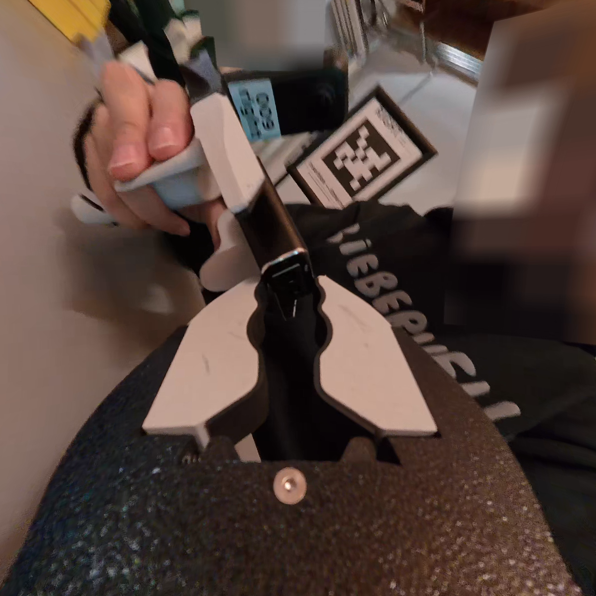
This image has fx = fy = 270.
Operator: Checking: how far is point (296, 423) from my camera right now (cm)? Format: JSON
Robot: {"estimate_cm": 27.2}
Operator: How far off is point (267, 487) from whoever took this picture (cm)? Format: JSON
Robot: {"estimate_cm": 4.8}
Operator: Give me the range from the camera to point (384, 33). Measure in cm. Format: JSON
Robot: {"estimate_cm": 347.5}
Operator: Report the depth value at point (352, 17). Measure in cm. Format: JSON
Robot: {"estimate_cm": 314.3}
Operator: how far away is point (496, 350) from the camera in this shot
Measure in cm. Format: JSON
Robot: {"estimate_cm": 31.3}
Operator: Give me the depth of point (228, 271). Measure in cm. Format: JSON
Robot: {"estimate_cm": 18.2}
